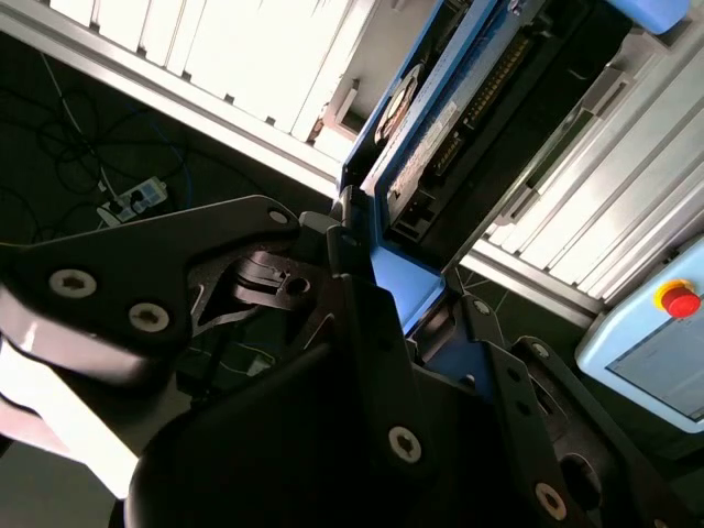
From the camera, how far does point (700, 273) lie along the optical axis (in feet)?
1.363

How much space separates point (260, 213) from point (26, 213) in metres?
1.621

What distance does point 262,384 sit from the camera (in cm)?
7.3

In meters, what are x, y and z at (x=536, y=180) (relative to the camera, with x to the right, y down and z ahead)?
(0.166, -0.072, 0.388)

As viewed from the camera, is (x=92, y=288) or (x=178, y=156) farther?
(x=178, y=156)

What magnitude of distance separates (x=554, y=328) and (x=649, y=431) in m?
0.700

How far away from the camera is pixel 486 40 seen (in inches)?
4.88

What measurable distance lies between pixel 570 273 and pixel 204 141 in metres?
1.088

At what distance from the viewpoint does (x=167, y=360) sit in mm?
67

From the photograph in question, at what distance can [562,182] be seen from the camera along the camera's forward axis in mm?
411

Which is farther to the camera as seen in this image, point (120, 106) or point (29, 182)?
point (29, 182)

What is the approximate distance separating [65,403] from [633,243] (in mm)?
503

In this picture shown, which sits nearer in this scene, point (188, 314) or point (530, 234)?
point (188, 314)

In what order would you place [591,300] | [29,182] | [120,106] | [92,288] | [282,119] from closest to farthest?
[92,288] → [282,119] → [591,300] → [120,106] → [29,182]

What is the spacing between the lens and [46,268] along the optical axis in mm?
67

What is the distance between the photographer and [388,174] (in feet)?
0.525

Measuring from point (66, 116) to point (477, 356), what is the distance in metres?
1.464

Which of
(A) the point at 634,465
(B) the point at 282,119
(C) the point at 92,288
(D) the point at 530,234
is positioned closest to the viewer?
(C) the point at 92,288

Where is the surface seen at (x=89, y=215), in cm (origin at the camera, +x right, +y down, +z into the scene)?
(-82.7, -14.8, 136.7)

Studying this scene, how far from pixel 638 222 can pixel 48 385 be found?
0.496 m

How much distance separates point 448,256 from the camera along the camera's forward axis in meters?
0.135

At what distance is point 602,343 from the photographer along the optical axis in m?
0.464

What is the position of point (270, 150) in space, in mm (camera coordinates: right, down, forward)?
(-75, -104, 406)
